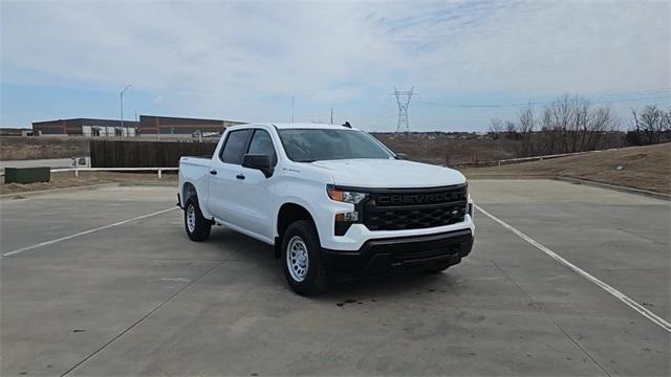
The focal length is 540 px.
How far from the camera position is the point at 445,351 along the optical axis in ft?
14.1

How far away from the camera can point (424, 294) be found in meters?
5.90

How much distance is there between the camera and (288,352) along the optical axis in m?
4.28

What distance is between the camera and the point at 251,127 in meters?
7.61

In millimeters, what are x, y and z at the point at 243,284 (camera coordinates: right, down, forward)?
(-1077, 1126, 6336)

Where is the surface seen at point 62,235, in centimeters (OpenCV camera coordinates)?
(-487, 83, 963)

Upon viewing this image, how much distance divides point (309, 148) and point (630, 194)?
15065 millimetres

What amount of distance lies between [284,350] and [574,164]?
97.5 ft

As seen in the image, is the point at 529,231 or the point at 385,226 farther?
the point at 529,231

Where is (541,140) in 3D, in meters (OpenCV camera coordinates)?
(24.74, -5.73, 64.81)

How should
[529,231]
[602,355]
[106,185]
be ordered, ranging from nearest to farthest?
[602,355], [529,231], [106,185]

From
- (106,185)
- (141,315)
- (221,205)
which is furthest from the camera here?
(106,185)

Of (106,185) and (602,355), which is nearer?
(602,355)

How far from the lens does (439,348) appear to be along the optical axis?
14.3 ft

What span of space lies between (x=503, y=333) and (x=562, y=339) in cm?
47

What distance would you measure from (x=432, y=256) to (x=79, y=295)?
379cm

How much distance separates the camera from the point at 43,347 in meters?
4.34

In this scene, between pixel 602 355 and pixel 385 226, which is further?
pixel 385 226

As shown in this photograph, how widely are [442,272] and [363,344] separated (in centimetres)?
267

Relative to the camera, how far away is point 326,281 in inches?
223

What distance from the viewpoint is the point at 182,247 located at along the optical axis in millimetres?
8570

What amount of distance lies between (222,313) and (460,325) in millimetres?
2251

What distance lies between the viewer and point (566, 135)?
64.1 meters
